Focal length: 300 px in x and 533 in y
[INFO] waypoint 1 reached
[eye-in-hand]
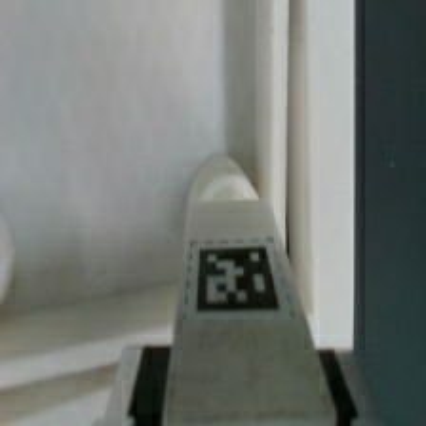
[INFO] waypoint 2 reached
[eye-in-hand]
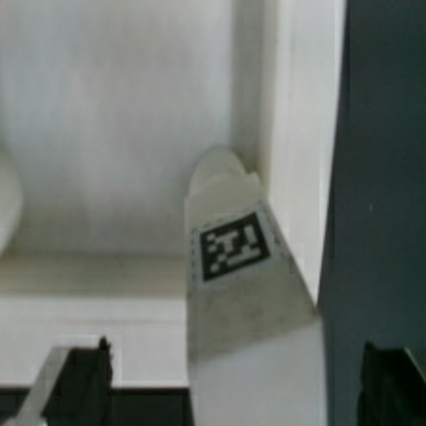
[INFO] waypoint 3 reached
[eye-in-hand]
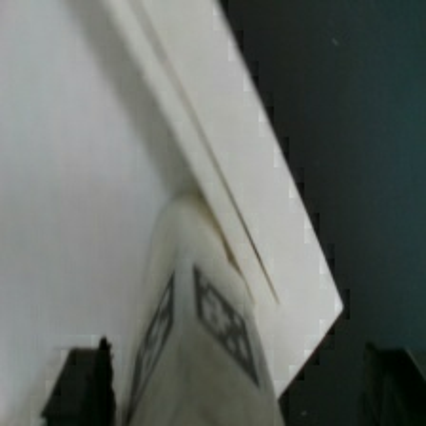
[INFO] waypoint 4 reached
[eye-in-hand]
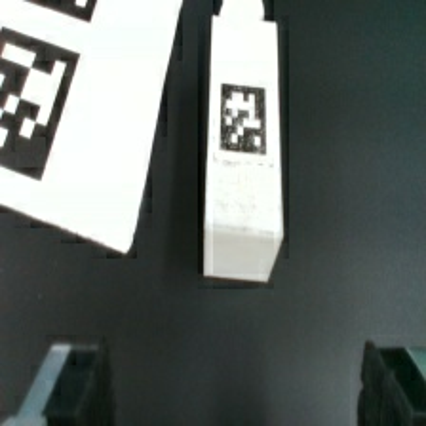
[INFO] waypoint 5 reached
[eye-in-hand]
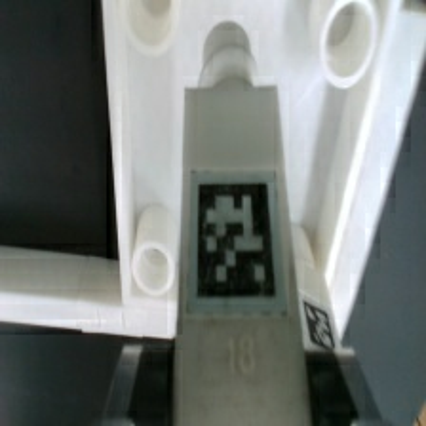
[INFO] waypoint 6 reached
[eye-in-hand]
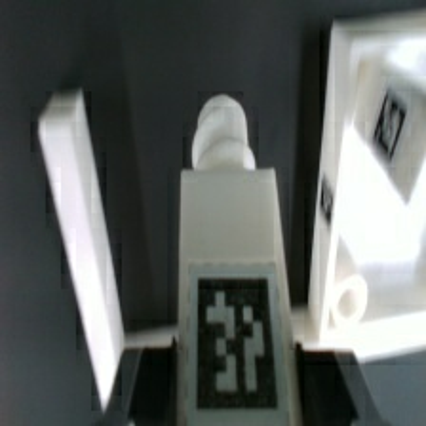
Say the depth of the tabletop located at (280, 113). 244 millimeters.
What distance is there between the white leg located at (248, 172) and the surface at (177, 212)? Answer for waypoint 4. 43 millimeters.
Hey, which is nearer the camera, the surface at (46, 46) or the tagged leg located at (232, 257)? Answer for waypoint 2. The tagged leg located at (232, 257).
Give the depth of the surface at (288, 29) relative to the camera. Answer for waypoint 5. 196 millimeters.
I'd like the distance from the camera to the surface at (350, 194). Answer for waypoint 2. 167 millimeters.
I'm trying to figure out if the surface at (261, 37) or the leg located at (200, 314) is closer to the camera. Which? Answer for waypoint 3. The leg located at (200, 314).
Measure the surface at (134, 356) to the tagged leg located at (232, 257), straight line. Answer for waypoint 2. 71 millimeters.
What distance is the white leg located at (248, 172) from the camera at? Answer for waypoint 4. 123 millimeters.
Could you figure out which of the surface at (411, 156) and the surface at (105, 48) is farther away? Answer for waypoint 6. The surface at (105, 48).
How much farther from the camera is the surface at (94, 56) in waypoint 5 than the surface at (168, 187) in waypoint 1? 60 millimeters.
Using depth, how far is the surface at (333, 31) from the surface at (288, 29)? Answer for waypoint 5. 29 millimeters.
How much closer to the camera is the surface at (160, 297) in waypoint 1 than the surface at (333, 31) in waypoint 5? 45 millimeters.
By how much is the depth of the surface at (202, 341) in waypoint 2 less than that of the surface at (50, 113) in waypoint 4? 87 millimeters.
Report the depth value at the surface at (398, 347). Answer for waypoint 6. 300 millimeters.
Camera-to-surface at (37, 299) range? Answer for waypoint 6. 275 millimeters.
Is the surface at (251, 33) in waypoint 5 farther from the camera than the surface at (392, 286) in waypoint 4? Yes.
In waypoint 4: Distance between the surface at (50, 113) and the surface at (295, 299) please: 137 millimeters.
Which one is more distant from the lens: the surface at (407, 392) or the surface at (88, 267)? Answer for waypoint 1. The surface at (407, 392).
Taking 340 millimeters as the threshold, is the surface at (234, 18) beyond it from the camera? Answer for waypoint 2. No.
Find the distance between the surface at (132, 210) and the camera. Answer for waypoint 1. 144 millimeters.
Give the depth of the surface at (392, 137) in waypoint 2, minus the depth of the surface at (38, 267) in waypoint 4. 25 millimeters.
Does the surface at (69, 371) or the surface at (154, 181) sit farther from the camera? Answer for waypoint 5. The surface at (69, 371).
